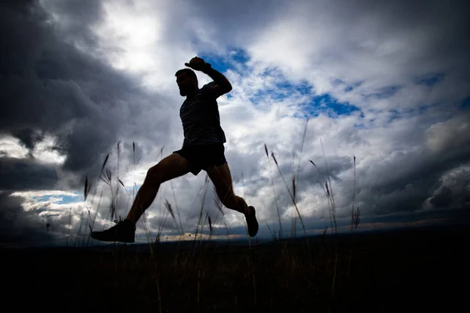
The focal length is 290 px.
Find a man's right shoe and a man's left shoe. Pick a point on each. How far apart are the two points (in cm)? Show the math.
Man's right shoe: at (117, 232), depth ≈ 195.7 cm
Man's left shoe: at (252, 221), depth ≈ 266.6 cm
Gap in the image plane ≈ 95.8 cm
Depth gap = 266.6 − 195.7 = 70.9 cm
Distance = √(gap in the image plane² + depth gap²) = √(95.8² + 70.9²) = 119.2 cm
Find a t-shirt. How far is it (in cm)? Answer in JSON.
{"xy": [201, 119], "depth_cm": 239.6}
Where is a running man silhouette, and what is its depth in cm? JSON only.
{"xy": [190, 152], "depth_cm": 231.3}
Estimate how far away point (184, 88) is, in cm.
251.8
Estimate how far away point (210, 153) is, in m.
2.318
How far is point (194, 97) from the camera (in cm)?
247.9
